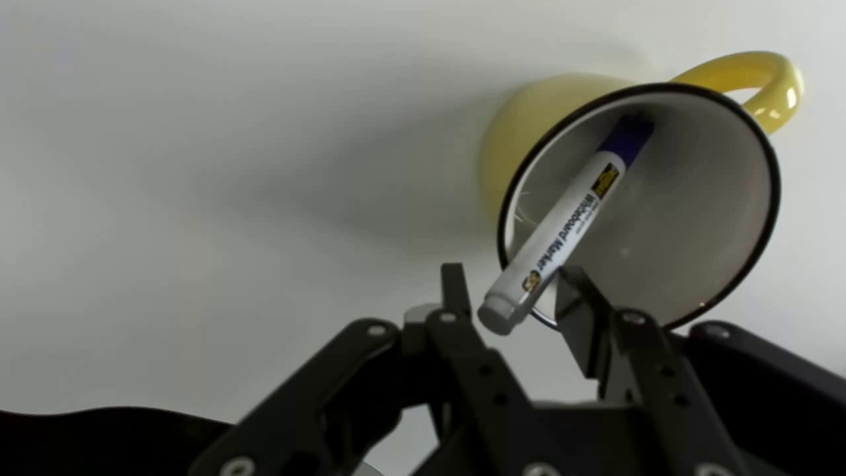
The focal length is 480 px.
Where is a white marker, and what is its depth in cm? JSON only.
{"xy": [566, 222], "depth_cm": 16.6}
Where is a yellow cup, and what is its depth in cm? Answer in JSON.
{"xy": [521, 128], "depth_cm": 20.5}
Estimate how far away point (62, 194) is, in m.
0.24
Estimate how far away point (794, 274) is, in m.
0.29
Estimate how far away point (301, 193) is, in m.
0.25
